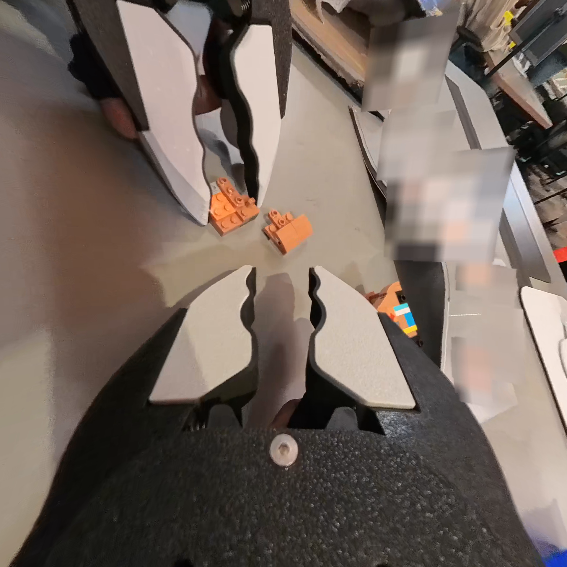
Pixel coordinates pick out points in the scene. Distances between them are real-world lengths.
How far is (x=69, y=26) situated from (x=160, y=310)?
20.3cm

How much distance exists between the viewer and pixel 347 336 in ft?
0.272

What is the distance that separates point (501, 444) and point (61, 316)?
0.349m

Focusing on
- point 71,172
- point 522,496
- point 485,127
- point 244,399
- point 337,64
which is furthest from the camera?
point 485,127

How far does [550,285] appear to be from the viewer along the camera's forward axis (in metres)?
0.393

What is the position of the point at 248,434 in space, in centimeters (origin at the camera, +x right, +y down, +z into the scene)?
(-0.8, 3.3, 5.2)

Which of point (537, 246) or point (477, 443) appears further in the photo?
point (537, 246)

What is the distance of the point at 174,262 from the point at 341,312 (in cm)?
10.3

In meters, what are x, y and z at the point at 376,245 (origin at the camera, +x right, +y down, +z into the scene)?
(0.090, -0.037, 0.229)

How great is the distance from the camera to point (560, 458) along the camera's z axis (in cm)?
25.2

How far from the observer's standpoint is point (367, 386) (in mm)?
67

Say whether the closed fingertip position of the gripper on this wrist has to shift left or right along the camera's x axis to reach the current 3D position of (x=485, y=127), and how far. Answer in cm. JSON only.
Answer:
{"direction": "right", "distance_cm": 43.0}

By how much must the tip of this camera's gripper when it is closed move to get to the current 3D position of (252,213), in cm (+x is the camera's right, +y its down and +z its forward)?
(-2.1, -4.0, 2.0)

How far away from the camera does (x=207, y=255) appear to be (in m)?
0.152

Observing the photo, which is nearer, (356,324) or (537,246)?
(356,324)

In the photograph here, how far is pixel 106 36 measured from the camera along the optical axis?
0.089 metres

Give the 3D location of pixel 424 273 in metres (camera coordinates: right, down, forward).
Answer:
(0.135, -0.010, 0.228)

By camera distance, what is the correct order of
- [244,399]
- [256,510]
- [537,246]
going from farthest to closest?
[537,246] → [244,399] → [256,510]

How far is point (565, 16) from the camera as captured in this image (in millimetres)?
1137

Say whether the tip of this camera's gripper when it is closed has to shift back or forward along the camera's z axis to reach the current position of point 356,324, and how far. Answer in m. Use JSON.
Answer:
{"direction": "back", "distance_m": 0.056}

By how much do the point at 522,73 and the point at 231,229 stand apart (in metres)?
3.174

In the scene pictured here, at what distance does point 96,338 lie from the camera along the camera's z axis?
115mm

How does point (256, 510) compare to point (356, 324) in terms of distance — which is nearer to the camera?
point (256, 510)

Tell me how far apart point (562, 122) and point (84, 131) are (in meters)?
4.242

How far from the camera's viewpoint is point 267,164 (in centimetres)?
15.4

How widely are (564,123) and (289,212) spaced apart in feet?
13.490

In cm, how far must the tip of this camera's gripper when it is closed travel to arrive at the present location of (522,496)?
29.4
